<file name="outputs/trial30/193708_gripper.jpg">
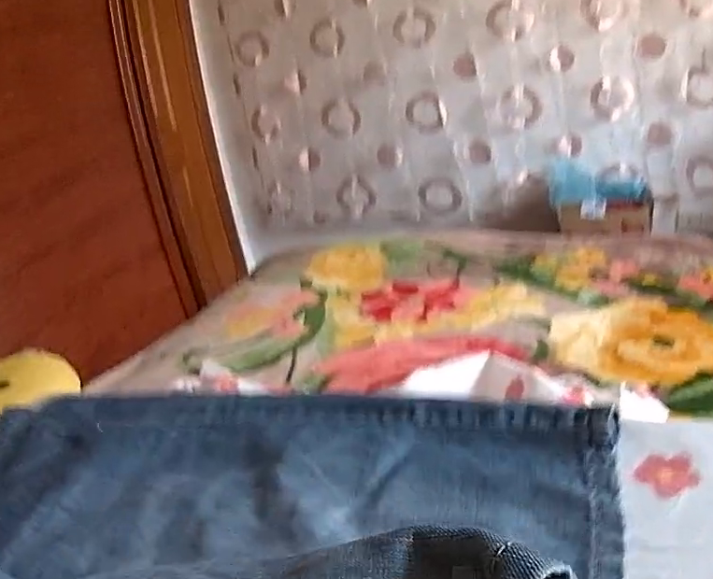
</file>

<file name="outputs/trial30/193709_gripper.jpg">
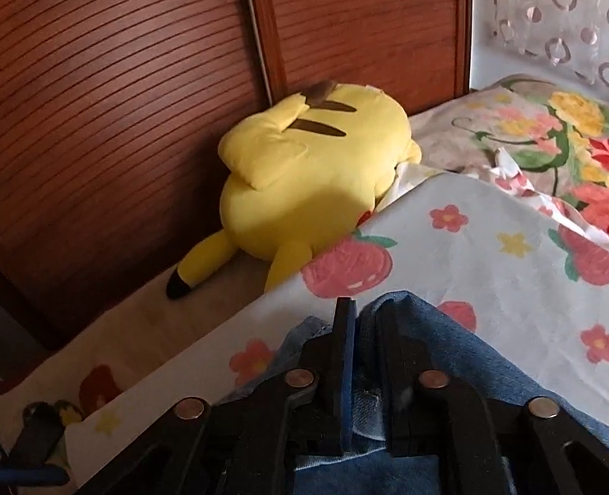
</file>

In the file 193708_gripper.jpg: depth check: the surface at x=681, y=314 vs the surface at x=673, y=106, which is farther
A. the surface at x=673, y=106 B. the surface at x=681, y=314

A

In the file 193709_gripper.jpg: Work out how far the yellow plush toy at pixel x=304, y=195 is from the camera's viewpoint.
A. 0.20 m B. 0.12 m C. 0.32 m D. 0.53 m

D

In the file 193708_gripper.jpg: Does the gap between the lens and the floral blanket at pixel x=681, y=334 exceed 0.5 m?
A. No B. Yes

B

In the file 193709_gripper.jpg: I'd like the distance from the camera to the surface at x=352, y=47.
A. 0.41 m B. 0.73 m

B

